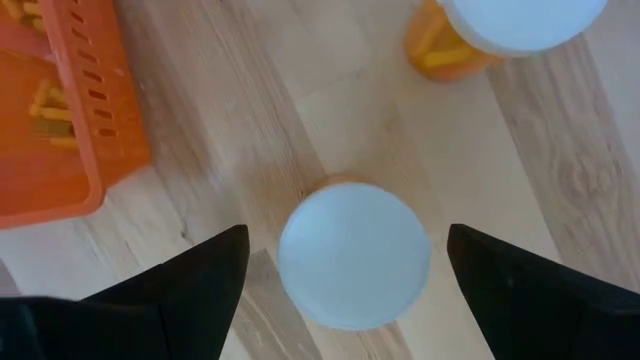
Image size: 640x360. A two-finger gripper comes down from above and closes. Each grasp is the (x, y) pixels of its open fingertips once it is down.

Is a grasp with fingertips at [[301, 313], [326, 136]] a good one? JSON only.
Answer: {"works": true}

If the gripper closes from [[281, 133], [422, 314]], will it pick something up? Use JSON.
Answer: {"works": true}

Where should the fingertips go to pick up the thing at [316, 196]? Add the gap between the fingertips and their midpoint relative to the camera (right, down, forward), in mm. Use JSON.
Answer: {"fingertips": [[262, 246], [437, 218]], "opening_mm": 68, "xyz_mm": [10, 19, 124]}

